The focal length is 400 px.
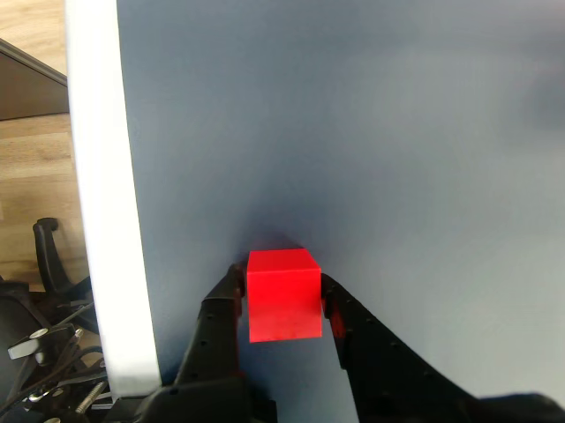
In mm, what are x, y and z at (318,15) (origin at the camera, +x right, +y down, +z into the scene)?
(21, -90, 179)

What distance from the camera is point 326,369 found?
0.638ft

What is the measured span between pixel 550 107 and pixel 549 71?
0.079 feet

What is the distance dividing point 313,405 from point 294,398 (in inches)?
0.50

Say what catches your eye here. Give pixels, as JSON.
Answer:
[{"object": "red cube", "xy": [282, 295]}]

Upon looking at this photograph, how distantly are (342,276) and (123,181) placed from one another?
115mm

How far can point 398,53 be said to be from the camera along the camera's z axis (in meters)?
0.184

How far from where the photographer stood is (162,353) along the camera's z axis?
0.189m

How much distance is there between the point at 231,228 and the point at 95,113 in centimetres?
8.6

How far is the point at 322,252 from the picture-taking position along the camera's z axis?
0.629 ft

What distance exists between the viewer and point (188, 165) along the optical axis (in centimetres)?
18.1

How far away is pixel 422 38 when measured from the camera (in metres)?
0.184

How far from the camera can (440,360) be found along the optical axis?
20.6cm

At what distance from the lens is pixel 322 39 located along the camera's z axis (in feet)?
0.591

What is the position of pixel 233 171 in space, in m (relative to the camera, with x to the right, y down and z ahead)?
(-0.019, -0.013, 0.184)
